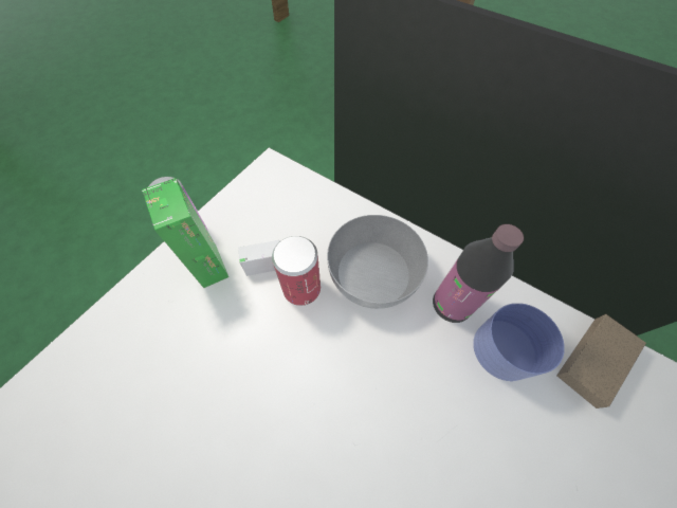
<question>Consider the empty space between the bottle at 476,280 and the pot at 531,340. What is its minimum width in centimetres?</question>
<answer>2.0</answer>
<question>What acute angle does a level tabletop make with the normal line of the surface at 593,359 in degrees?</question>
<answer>90</answer>
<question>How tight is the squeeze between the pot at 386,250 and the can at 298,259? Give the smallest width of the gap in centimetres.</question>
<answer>1.5</answer>
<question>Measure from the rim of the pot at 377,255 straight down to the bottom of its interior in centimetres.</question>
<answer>6.2</answer>
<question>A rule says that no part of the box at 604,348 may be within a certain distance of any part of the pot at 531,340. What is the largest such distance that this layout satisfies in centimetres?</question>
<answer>3.3</answer>
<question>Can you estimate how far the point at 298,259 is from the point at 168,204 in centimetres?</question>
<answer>18.6</answer>
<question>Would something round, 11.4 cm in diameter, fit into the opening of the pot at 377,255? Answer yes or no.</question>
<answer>yes</answer>
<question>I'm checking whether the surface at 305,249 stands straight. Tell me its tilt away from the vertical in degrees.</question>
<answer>90</answer>
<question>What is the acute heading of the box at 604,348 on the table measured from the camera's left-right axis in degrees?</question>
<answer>44</answer>
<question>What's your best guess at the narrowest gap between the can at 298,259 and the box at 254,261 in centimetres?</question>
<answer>1.7</answer>
